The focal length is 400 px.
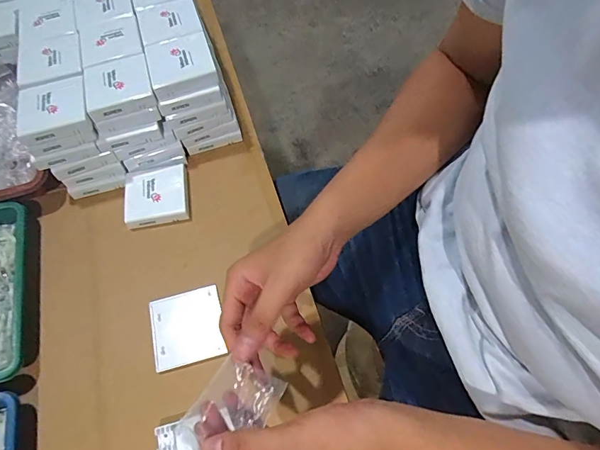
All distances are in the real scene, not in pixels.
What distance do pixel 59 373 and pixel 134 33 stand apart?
1.482 ft

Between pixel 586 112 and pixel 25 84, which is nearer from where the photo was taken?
pixel 586 112

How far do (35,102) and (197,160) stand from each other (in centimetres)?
22.0

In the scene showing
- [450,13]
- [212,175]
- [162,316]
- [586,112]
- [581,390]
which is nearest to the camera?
[586,112]

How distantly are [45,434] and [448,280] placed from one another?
44.0 centimetres

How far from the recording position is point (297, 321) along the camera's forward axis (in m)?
0.392

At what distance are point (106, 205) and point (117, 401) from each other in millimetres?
270

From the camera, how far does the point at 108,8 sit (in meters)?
0.559

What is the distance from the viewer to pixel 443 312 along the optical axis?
0.382 metres

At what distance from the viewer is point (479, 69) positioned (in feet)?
1.312

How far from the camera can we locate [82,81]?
1.642 ft

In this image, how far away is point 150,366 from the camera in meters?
0.469

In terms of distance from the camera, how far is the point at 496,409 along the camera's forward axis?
35.4 centimetres

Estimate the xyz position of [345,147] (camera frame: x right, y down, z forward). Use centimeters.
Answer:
(16.8, -30.2, 154.7)

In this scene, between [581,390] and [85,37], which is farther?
[85,37]

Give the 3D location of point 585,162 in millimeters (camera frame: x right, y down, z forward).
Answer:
(159, -35, 237)

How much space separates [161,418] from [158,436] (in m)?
0.024

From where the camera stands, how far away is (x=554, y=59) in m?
0.239

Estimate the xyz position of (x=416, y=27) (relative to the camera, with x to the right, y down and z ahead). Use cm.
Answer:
(52.7, -91.4, 185.9)

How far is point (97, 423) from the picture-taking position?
42.7cm

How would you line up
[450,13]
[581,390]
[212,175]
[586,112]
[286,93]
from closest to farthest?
1. [586,112]
2. [581,390]
3. [212,175]
4. [286,93]
5. [450,13]

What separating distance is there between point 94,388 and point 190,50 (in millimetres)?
439
